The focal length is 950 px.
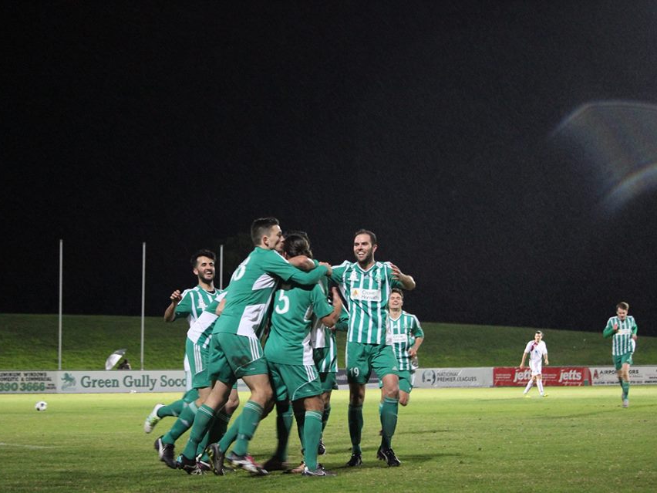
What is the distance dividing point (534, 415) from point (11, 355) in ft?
139

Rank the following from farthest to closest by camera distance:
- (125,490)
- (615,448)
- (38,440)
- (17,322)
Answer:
(17,322), (38,440), (615,448), (125,490)

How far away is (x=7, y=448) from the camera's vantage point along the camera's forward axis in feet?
42.5

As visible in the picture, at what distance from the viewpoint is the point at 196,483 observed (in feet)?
29.4

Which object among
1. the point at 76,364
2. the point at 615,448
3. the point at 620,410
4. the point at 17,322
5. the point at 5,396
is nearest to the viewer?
the point at 615,448

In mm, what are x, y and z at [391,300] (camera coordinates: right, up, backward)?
(1085, -933, -16395)

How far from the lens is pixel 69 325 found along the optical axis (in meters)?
64.9

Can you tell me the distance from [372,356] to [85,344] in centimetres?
5111

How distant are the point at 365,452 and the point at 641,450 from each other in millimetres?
3425

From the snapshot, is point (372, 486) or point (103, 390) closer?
point (372, 486)

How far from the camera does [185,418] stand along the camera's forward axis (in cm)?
1040

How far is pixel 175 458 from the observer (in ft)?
33.9

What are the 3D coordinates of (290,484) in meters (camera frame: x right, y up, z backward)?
(-0.36, -2.21, -8.83)

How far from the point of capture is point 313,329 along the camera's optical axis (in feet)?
36.3

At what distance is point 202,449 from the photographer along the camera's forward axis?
10486 millimetres

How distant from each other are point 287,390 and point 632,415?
12190 mm

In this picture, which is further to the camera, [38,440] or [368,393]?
[368,393]

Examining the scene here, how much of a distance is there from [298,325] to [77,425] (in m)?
10.2

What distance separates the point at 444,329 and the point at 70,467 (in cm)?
6405

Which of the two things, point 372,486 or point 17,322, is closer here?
point 372,486

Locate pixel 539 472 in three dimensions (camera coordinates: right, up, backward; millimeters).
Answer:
(2093, -2243, -9442)

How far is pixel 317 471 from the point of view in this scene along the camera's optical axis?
368 inches

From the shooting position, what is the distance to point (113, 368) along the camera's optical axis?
4861cm
